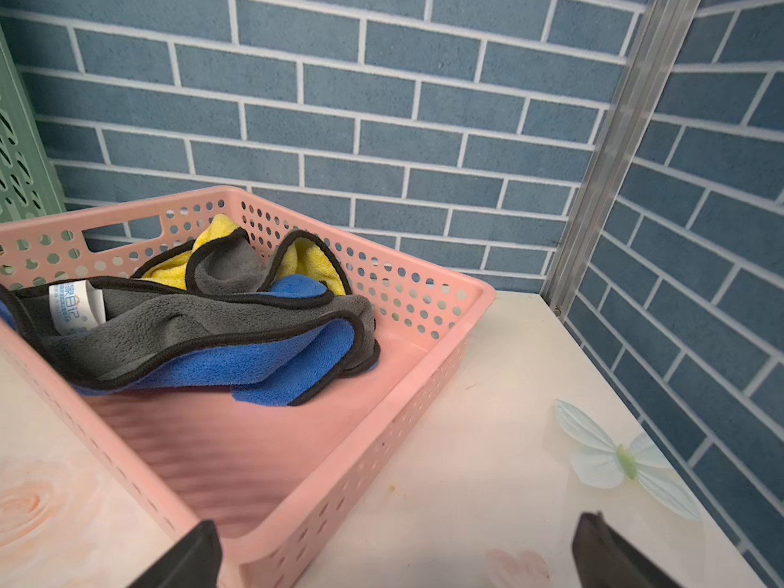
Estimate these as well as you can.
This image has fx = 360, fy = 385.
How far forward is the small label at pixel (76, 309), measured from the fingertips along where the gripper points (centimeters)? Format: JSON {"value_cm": 17.2}
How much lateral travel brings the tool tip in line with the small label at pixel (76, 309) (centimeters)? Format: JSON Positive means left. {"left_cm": 22.8}
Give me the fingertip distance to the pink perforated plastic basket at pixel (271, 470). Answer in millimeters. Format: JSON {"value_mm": 163}
